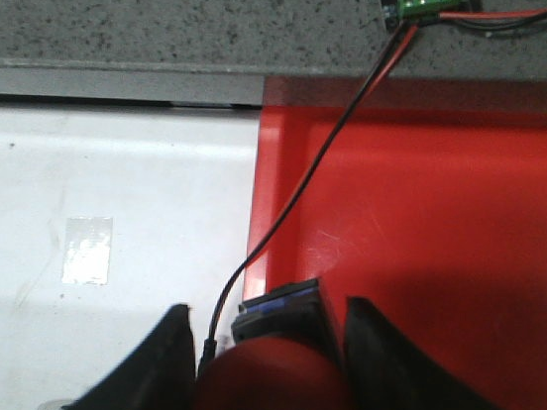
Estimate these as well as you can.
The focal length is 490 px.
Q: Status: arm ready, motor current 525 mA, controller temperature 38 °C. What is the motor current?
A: The motor current is 525 mA.
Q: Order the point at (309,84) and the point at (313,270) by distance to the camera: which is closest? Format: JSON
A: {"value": "point at (309,84)"}
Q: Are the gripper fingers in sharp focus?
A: No, they are blurry.
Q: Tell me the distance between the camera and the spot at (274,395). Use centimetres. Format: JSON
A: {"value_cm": 10.0}
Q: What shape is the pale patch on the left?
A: The pale patch is rectangular.
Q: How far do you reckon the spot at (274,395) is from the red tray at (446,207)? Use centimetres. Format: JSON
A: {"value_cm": 19.6}
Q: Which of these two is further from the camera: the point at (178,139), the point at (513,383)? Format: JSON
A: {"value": "point at (178,139)"}
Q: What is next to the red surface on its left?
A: A white panel is next to the red surface.
